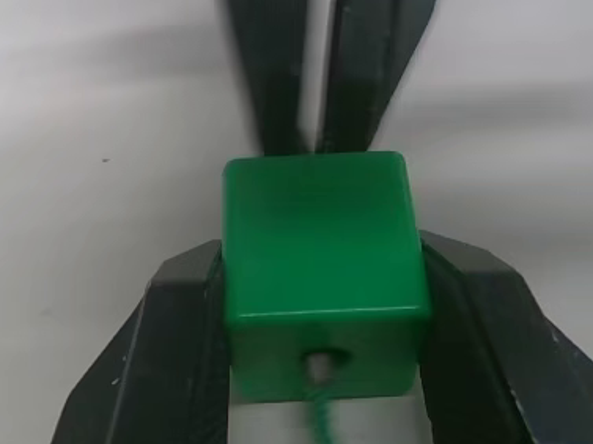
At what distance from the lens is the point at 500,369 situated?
6.4cm

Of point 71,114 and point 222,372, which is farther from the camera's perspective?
point 71,114

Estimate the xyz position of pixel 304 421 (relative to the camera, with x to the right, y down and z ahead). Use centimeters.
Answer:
(0.1, 3.1, 10.0)

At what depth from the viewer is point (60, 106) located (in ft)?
0.493

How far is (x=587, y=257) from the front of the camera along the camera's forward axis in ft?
0.386

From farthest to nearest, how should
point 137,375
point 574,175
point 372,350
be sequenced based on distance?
point 574,175 → point 372,350 → point 137,375

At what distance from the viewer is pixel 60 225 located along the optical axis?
0.128m

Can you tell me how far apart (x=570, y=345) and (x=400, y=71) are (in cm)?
5.1

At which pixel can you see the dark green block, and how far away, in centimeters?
(320, 271), 8.3 centimeters

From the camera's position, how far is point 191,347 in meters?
0.068

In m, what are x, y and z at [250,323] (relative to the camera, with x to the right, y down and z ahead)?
(-0.006, 0.013, 0.080)

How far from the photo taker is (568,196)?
0.416ft

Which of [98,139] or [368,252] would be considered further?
[98,139]

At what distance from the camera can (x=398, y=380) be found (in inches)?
3.77

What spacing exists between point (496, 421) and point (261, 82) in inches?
2.36

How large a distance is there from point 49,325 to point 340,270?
0.202 feet

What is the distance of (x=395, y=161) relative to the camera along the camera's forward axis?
0.304ft
